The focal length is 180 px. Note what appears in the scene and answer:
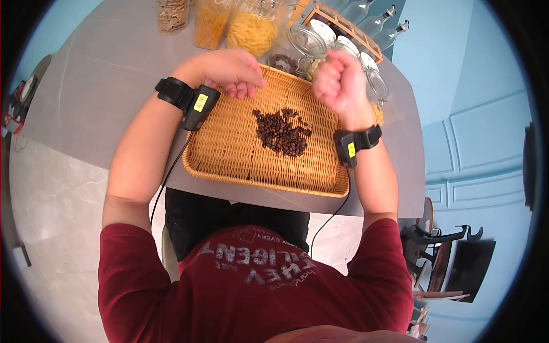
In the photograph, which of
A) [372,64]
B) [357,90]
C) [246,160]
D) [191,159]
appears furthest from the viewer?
[372,64]

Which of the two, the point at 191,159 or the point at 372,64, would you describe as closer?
the point at 191,159

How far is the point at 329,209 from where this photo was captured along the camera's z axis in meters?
0.399

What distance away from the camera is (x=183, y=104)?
220mm

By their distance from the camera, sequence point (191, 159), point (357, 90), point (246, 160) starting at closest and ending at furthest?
point (357, 90), point (191, 159), point (246, 160)

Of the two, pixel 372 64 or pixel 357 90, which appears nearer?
pixel 357 90

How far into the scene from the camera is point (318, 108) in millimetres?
416

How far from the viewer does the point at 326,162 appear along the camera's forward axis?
402mm

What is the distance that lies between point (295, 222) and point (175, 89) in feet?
1.738

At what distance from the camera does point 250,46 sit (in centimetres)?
30.8

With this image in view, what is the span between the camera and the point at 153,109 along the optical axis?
0.622 ft

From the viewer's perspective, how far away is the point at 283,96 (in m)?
0.383

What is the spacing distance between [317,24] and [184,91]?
456mm

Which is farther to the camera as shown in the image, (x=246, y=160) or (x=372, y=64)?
(x=372, y=64)

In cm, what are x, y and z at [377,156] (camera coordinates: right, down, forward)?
(19.3, -1.9, 26.9)

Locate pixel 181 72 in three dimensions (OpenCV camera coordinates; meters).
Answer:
(-0.122, -0.132, 0.198)

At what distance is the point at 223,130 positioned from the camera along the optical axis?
32.3 cm

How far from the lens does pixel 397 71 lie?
738mm

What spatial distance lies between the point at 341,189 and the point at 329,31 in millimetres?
484

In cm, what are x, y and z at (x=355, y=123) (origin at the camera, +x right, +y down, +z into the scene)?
(14.9, -7.4, 26.6)

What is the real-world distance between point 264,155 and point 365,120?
20.2 cm

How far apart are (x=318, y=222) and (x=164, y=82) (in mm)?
1391

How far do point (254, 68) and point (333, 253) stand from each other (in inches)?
58.17
